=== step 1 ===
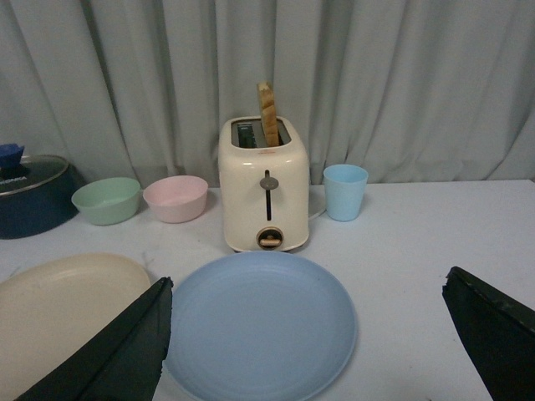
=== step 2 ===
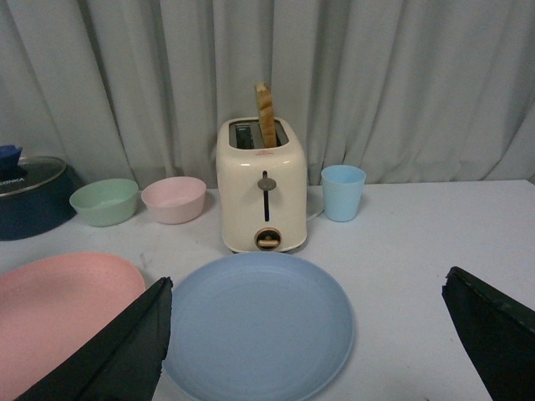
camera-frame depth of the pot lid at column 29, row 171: roughly 61.1 cm
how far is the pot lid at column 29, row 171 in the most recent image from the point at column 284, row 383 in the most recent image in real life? roughly 58.6 cm
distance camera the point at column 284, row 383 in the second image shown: roughly 34.1 cm
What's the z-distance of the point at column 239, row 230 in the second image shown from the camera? roughly 49.5 cm
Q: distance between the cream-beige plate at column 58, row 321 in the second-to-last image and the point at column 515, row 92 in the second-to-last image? roughly 82.7 cm
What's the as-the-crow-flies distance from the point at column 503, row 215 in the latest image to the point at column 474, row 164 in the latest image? roughly 13.4 cm
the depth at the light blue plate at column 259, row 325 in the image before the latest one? roughly 40.7 cm
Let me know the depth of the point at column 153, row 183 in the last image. roughly 65.6 cm
